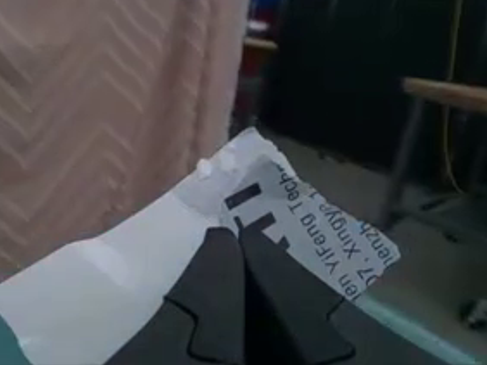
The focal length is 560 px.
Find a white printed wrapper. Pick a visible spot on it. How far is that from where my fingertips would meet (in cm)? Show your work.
Where the fingertips would meet: pixel (245, 256), depth: about 11.0 cm
White printed wrapper: pixel (277, 204), depth: about 11.9 cm
Ahead = object depth - fingertip depth = 11.9 - 11.0 = 0.9 cm
Right of the fingertips: about 0.8 cm
Down from the fingertips: about -0.9 cm
Distance = sqrt(ahead^2 + right^2 + down^2) = sqrt(0.9^2 + 0.8^2 + (-0.9)^2) = 1.5 cm
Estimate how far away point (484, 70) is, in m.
4.302
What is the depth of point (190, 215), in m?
0.120
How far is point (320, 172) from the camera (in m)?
4.502
